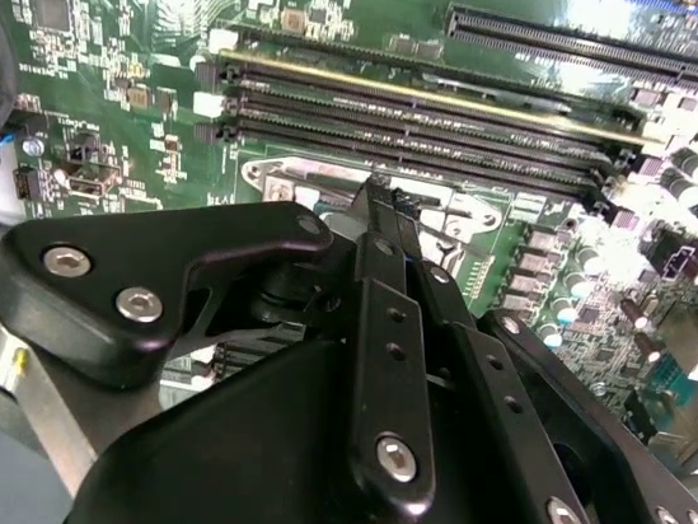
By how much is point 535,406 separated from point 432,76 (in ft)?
0.378

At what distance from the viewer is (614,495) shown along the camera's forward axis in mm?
86

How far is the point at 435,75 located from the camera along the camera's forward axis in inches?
6.62

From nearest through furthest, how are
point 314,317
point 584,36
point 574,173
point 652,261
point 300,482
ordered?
point 300,482 → point 314,317 → point 584,36 → point 574,173 → point 652,261

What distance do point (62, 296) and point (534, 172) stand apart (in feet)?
0.542

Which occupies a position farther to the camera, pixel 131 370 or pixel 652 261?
pixel 652 261

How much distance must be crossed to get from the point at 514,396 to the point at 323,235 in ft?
0.168

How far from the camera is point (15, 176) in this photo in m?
0.196

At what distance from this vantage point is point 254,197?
0.201 metres

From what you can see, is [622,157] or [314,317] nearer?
[314,317]

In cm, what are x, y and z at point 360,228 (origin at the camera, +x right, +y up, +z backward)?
(0.3, 0.9, -13.4)

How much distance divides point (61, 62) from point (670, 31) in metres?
0.207

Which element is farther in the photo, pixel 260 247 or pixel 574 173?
pixel 574 173

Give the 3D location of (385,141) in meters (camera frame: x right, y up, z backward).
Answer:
(0.013, 0.044, -0.184)

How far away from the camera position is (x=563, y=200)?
7.40 inches

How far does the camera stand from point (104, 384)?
0.070 m

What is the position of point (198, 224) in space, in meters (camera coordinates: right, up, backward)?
(-0.028, 0.007, -0.093)

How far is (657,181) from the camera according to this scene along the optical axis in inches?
7.34

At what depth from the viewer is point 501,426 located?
7.7 cm

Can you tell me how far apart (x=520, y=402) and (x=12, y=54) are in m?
0.192

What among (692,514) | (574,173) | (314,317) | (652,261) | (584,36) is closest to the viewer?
(692,514)

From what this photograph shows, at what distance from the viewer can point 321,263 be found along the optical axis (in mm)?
111

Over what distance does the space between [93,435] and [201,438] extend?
0.56 inches
